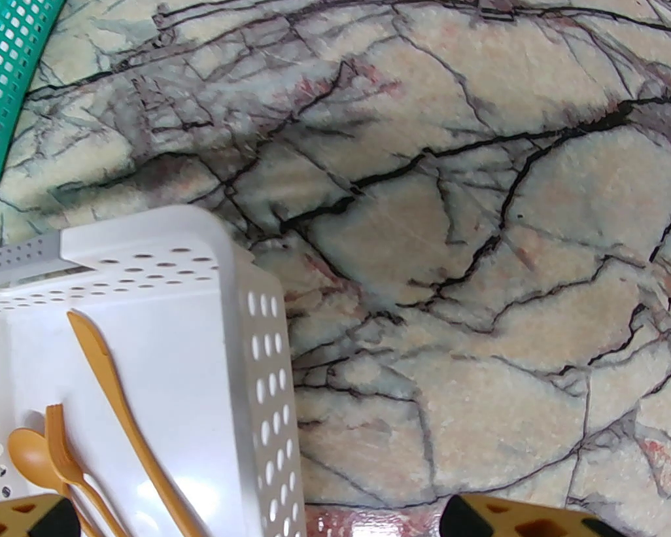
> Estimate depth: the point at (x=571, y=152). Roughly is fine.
19 centimeters
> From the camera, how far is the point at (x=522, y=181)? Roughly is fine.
19 centimeters
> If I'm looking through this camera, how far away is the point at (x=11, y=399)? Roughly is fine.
22 centimeters
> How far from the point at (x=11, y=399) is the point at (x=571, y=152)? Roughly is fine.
36 centimeters
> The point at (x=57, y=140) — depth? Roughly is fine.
23 centimeters
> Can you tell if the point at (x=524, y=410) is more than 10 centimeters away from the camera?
Yes
